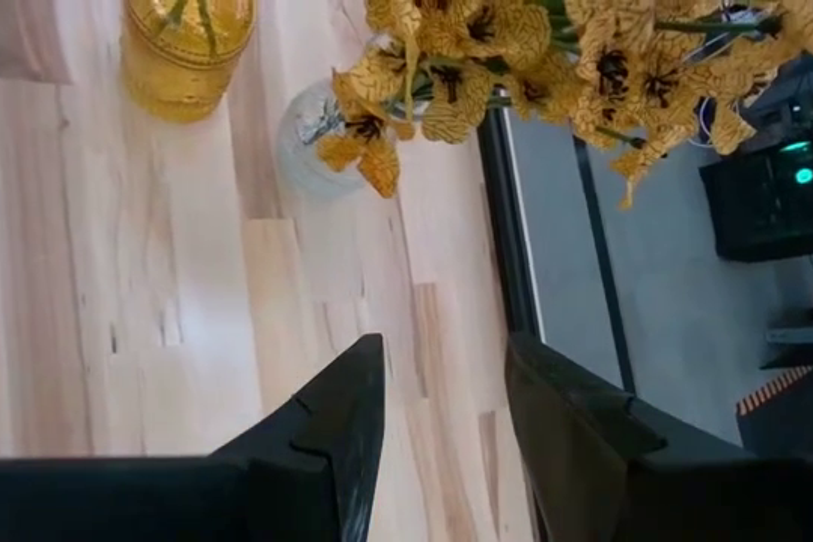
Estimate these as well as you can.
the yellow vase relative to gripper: 4.7 inches left, 3.3 inches up, 6.9 inches forward
